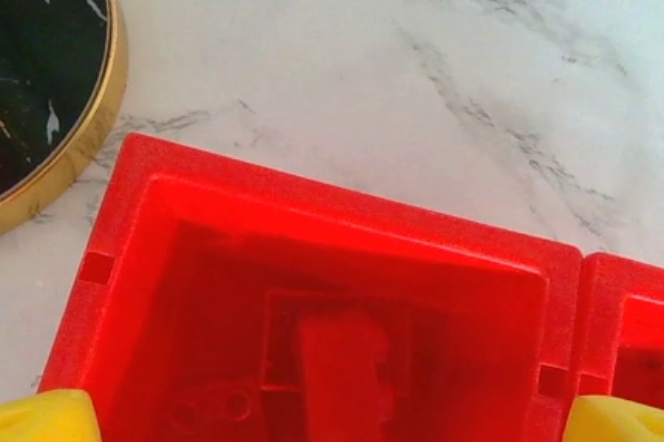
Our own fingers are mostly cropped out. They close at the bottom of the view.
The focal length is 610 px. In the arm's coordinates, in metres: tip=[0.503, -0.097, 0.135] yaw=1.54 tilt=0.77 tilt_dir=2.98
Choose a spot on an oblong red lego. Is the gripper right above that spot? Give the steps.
Oblong red lego: pixel (357, 433)
Spot straight below the gripper: (294, 405)
Error right in the picture ≈ 0.018 m
Error up in the picture ≈ -0.008 m
Picture right, in the arm's axes = (cos(yaw), sin(yaw)) = (cos(1.54), sin(1.54)) = (0.031, 1.000)
Picture up, in the arm's axes = (-sin(yaw), cos(yaw)) = (-1.000, 0.031)
Move = error right × picture right + error up × picture up = 0.018 × (0.031, 1.000) + (-0.008) × (-1.000, 0.031) = (0.009, 0.018) m
Target = tip + move = (0.503, -0.097) + (0.009, 0.018) = (0.512, -0.079) m
Length of the move = √(0.009² + 0.018²) = 0.02012 m
Lined up (within 0.02 m)? 0.02012 ≥ 0.02, so no
